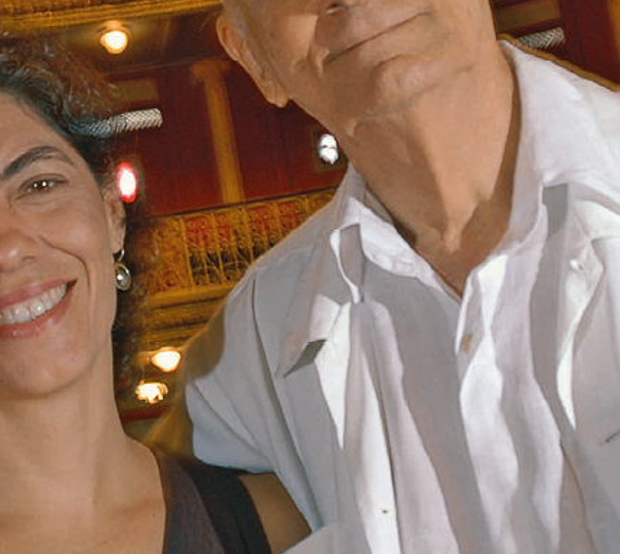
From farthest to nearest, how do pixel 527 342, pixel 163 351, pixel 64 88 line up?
1. pixel 163 351
2. pixel 64 88
3. pixel 527 342

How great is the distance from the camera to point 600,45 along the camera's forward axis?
556 inches

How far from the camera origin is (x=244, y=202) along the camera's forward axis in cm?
1390

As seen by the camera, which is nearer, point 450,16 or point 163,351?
point 450,16

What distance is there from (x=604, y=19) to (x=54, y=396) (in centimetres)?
1282

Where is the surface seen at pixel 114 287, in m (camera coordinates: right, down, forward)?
(-0.32, 0.02, 2.26)

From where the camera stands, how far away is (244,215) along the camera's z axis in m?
13.8

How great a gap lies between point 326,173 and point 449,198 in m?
12.4

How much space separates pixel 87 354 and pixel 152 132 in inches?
505

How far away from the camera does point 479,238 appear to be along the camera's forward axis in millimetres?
2122

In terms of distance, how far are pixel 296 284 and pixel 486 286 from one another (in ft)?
1.50

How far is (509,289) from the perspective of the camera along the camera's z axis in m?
1.96

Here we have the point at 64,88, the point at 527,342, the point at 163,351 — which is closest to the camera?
the point at 527,342

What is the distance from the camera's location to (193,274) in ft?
44.7

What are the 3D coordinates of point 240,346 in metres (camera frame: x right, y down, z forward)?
(-0.12, 0.12, 2.34)

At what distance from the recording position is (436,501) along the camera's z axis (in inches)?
78.7

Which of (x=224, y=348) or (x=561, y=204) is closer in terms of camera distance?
(x=561, y=204)

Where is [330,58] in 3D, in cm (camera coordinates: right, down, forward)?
(3, -33, 210)

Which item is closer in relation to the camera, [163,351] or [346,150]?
[346,150]

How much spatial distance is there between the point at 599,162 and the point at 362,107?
1.19ft

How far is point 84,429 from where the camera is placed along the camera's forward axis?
2111 millimetres

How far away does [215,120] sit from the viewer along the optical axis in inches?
575

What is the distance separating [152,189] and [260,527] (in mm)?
12604
